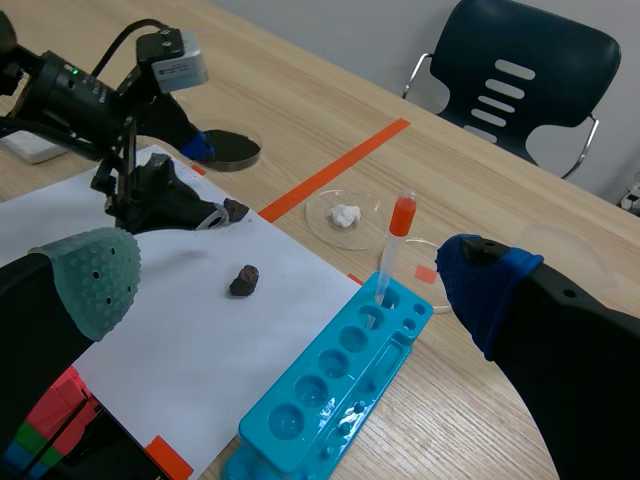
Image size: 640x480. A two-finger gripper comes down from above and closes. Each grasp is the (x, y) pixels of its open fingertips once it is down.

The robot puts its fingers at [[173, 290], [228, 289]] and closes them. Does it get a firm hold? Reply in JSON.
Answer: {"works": false, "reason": "misses"}

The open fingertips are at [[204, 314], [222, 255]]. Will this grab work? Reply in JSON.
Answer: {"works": false, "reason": "misses"}

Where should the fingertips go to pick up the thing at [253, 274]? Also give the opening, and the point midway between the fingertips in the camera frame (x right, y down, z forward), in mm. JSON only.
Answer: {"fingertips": [[217, 283], [269, 286]], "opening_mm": 45, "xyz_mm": [-72, 41, 340]}

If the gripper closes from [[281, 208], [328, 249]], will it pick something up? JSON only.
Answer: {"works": false, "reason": "misses"}

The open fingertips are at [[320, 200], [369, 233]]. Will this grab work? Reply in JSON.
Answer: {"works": true}

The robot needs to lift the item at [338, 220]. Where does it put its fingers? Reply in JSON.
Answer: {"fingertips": [[319, 210], [368, 225]]}

